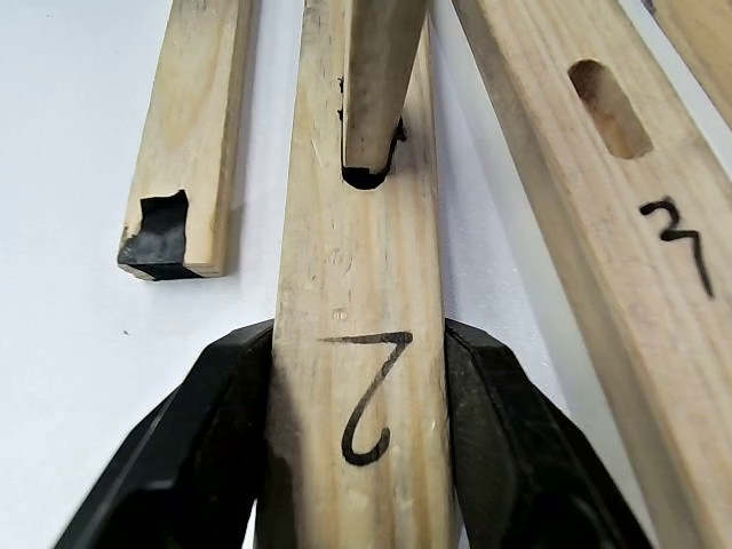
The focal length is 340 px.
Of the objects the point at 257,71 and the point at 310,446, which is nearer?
the point at 310,446

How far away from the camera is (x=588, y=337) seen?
0.103 metres

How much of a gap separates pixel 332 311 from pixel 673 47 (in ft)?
0.610

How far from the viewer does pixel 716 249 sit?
8.9 cm

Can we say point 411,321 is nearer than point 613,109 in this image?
Yes

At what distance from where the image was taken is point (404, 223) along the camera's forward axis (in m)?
0.094

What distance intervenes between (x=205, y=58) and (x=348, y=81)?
0.094m

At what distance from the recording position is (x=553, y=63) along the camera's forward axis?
11.4cm

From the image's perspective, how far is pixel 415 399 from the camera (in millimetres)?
79

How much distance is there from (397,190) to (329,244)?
25mm

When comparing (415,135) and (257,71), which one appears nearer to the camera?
(415,135)

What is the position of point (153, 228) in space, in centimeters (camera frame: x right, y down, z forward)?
(-6.6, -2.2, 10.8)

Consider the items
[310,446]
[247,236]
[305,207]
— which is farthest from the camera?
[247,236]

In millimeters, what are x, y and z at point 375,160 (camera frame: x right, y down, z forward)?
(3, -37, 94)

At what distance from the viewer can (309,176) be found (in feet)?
0.326

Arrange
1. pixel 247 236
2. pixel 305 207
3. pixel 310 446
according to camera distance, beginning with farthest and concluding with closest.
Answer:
pixel 247 236 > pixel 305 207 > pixel 310 446

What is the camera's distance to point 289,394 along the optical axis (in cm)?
8.0

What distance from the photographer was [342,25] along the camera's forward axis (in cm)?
11.7

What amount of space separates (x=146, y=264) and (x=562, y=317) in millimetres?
129

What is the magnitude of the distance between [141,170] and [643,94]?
16.2 cm

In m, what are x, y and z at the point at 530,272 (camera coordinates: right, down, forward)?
(0.054, -0.009, 0.115)

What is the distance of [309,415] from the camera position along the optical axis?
0.257 ft

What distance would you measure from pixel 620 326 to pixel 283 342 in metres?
0.083
